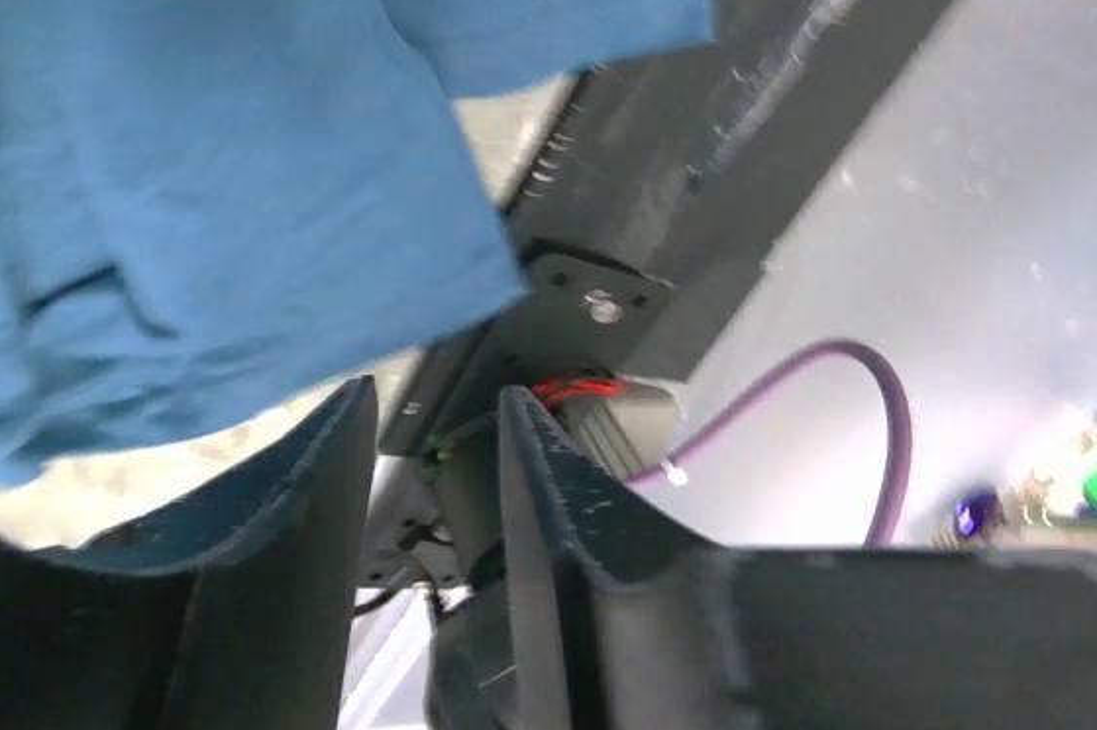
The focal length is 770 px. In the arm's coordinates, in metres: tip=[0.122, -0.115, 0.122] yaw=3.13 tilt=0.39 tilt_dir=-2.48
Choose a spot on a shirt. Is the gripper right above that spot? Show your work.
Shirt: pixel (136, 91)
Going straight down, the gripper lands at: (336, 147)
Error right in the picture: about -0.053 m
Error up in the picture: about 0.025 m
Picture right, in the arm's axes = (cos(yaw), sin(yaw)) = (cos(3.13), sin(3.13)) = (-1.000, 0.012)
Picture up, in the arm's axes = (-sin(yaw), cos(yaw)) = (-0.012, -1.000)
Move = error right * picture right + error up * picture up = -0.053 * (-1.000, 0.012) + 0.025 * (-0.012, -1.000) = (0.053, -0.026) m
Goal = tip + move = (0.122, -0.115) + (0.053, -0.026) = (0.175, -0.141) m
Distance to move = sqrt(0.053^2 + (-0.026)^2) = 0.059 m
Lined up (within 0.02 m)? 0.059 >= 0.02, so no
